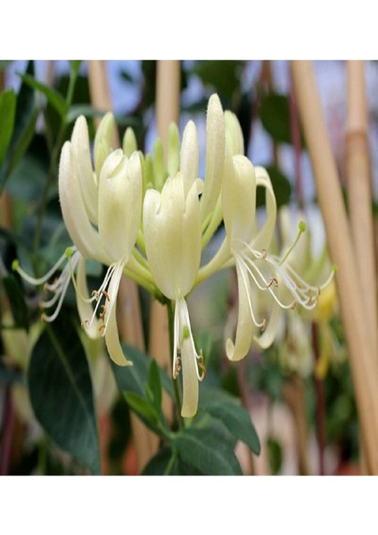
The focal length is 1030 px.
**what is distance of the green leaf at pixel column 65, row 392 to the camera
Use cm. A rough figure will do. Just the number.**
26

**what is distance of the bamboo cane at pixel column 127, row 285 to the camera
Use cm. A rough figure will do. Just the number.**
26

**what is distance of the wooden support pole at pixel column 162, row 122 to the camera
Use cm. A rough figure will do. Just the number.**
26

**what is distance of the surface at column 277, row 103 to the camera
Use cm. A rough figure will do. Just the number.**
34

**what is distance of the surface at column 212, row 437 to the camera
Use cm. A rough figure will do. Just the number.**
24

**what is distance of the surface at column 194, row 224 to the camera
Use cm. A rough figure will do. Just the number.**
21

